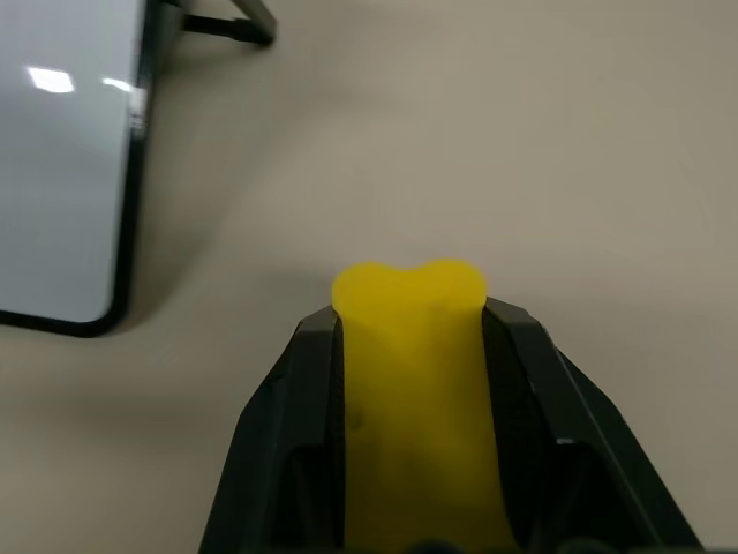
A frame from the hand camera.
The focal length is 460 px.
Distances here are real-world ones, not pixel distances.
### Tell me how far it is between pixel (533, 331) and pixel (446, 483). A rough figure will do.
0.03 metres

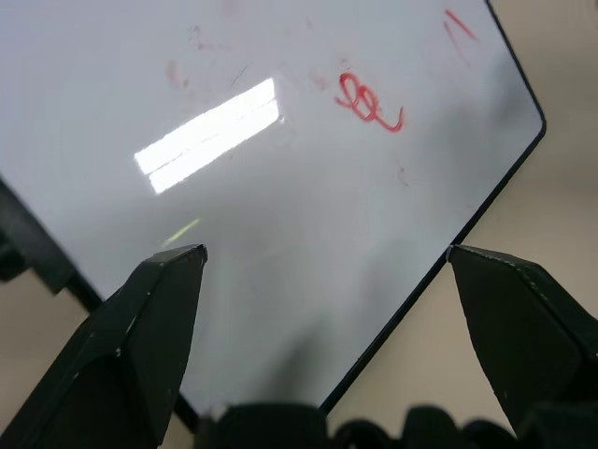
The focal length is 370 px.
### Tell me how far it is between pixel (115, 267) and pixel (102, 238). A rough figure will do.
0.01 metres

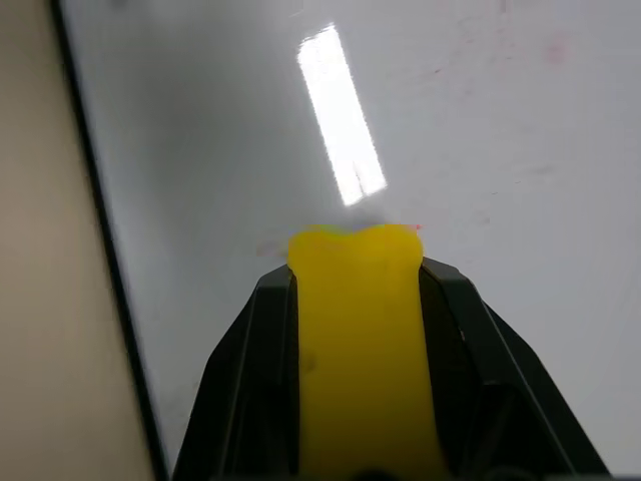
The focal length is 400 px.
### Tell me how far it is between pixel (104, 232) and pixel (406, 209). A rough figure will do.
0.09 metres

